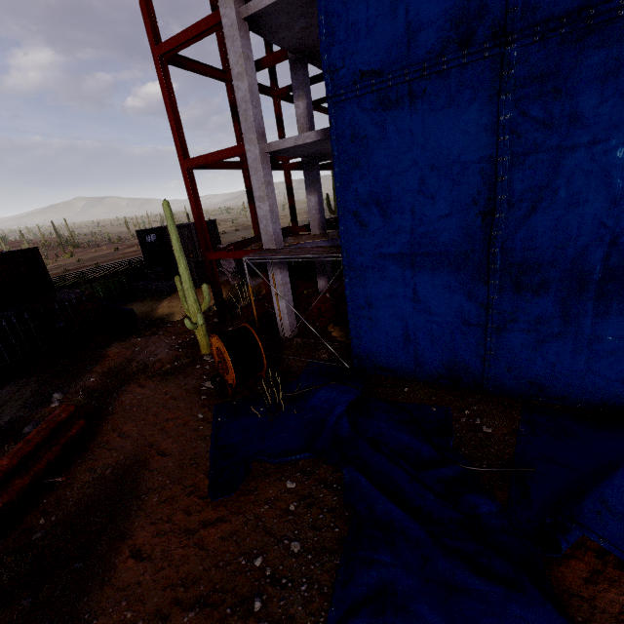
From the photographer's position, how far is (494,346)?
816cm

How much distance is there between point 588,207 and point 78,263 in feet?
295

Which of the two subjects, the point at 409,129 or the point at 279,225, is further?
the point at 279,225

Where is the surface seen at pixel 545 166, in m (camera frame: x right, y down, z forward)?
(4.79, -2.99, 6.39)

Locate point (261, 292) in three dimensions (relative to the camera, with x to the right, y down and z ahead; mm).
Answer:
(-3390, -1283, 21062)

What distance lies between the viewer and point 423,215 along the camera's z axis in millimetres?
7855

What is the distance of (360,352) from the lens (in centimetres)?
1030

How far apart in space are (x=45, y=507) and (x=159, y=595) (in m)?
4.04

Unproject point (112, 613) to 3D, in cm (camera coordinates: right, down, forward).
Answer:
(-318, 481, 497)

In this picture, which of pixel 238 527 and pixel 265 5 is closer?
pixel 238 527

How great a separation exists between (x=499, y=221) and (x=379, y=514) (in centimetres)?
668

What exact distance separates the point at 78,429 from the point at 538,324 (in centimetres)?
1254

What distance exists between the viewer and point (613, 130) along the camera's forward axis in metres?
5.75

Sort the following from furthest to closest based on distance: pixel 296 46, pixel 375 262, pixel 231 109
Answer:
pixel 231 109 > pixel 296 46 > pixel 375 262

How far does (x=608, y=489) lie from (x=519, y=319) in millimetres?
3663

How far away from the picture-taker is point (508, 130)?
647 cm

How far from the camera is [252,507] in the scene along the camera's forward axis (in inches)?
251

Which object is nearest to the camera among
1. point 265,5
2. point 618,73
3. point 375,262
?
point 618,73

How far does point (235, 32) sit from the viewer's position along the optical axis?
404 inches

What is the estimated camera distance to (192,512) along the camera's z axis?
21.2ft

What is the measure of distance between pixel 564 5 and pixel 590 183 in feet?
10.3

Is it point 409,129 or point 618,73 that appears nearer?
point 618,73

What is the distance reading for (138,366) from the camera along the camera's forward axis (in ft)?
42.0
